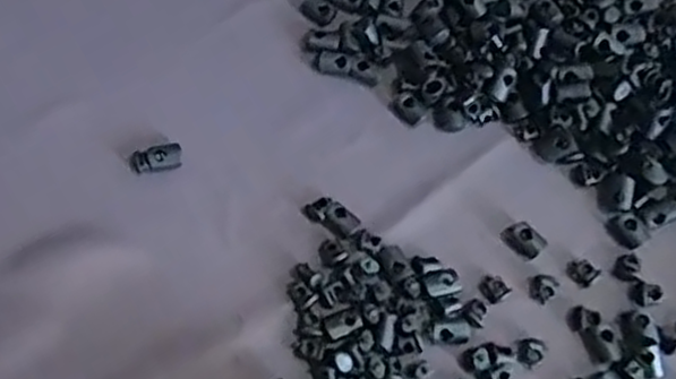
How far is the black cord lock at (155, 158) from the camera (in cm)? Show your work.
Edge pixels: (128, 162), (181, 153)
Real size ≈ 2.3 cm
Size in pixels = sqrt((181 - 128)^2 + (162 - 153)^2) = 54 px
Focal length ≈ 800 px
Distance = focal length * real size / size in pixels = 800 * 2.3 / 54 = 34.1 cm
